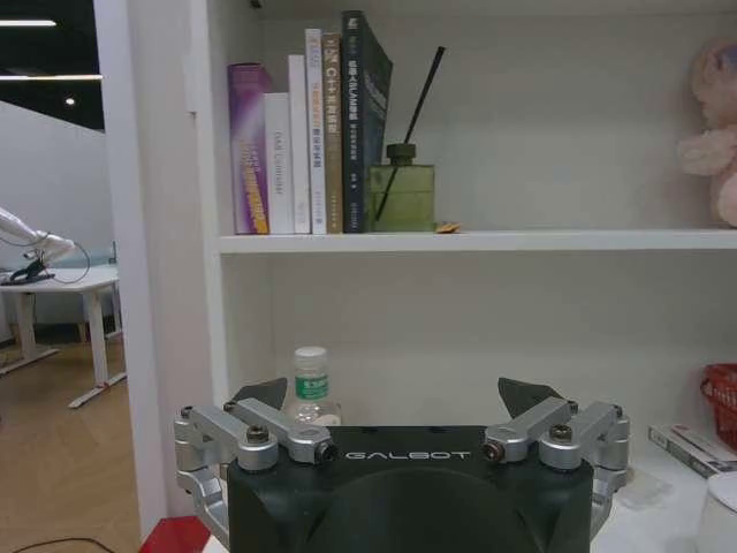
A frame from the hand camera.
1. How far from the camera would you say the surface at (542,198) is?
Roughly 72.9 cm.
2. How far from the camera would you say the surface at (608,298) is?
Roughly 75.0 cm.
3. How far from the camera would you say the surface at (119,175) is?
Roughly 73.1 cm.
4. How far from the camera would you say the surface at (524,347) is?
Roughly 76.3 cm.
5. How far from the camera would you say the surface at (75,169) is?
Roughly 455.2 cm.
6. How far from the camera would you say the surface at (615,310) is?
Roughly 75.2 cm.
